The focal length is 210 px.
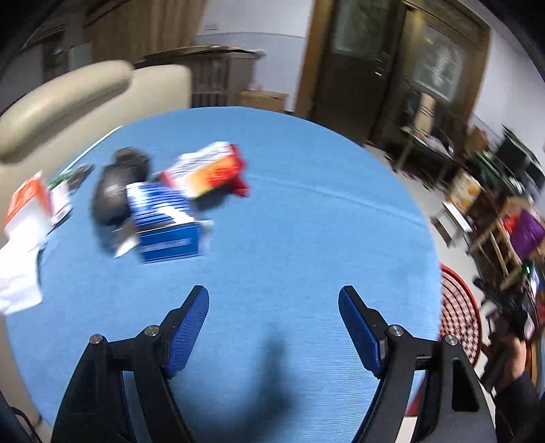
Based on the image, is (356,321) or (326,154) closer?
(356,321)

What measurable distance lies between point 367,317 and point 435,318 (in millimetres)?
216

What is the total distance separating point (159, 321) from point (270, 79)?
263.9 cm

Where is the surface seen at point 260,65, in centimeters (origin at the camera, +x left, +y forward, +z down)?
(13.5, 187.2, -197.6)

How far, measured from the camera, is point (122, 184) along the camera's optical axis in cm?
17.0

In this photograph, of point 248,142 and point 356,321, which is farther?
point 248,142

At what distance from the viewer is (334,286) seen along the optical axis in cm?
21.4

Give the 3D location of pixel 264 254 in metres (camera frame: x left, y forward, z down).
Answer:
(0.008, 0.231, 0.023)

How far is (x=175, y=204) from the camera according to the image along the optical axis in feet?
0.652

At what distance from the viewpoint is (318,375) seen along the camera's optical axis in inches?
5.86

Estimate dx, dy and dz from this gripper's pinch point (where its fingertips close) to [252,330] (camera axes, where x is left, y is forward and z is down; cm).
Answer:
(1.7, 4.2, 5.2)

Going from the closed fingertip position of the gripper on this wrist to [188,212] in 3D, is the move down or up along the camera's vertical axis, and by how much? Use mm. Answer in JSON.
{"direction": "up", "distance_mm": 57}

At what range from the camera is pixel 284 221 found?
27.0 cm

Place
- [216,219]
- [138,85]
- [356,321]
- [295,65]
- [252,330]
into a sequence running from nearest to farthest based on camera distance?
[356,321] < [252,330] < [216,219] < [138,85] < [295,65]

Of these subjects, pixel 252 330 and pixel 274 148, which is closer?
pixel 252 330

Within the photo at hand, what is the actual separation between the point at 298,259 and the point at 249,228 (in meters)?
0.071

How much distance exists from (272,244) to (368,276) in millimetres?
121

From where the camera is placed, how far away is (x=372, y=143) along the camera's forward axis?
2.310 meters

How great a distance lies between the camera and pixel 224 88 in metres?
1.624

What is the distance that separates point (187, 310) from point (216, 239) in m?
0.154

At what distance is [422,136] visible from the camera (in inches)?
62.54

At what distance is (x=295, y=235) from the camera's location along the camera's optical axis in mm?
256

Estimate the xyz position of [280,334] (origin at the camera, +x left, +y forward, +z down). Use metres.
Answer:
(-0.008, 0.173, 0.091)

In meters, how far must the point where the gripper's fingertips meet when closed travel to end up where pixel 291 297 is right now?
0.078

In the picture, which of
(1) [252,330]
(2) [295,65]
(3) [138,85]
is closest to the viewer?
(1) [252,330]

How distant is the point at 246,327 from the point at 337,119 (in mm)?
2274

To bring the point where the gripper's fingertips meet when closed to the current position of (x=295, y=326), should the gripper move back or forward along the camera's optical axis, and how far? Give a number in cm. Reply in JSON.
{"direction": "forward", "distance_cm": 4.9}
